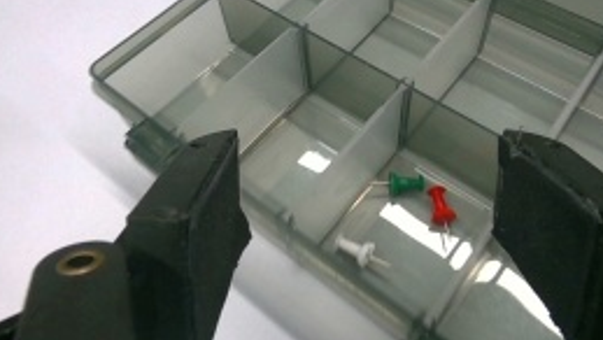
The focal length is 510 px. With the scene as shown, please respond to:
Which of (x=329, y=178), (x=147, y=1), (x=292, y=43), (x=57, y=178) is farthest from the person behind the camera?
(x=147, y=1)

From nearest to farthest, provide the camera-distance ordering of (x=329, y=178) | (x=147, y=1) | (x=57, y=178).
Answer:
1. (x=329, y=178)
2. (x=57, y=178)
3. (x=147, y=1)

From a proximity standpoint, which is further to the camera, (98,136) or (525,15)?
(98,136)

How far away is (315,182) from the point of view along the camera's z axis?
154mm

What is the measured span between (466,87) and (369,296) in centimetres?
11.8

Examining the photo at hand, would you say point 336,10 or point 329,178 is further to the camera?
point 336,10

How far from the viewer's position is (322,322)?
174 millimetres

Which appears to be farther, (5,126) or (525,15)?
(5,126)

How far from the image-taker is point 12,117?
0.233 meters

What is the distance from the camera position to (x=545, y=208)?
7.9cm

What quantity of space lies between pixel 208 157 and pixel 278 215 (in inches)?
2.55

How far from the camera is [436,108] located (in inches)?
6.59

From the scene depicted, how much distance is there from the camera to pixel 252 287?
183 mm

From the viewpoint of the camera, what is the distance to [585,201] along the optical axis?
2.75 inches

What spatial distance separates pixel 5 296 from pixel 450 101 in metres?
0.187

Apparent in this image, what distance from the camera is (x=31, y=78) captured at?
9.63 inches

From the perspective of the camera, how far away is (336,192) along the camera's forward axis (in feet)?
0.566

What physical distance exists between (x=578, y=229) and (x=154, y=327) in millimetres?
62

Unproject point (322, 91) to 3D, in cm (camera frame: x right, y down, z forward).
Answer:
(0.9, -3.3, 21.4)

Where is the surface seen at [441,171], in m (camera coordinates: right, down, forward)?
(0.055, 0.000, 0.196)

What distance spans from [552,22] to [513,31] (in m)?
0.028

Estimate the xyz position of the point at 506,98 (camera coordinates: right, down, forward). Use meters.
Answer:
(0.088, -0.030, 0.210)

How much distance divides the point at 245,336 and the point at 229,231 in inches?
3.82
